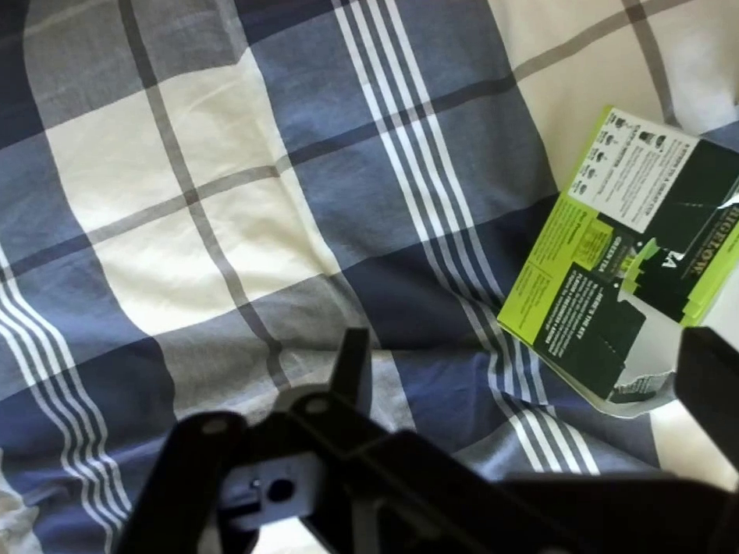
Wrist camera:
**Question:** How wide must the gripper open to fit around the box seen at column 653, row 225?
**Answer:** about 9.6 centimeters

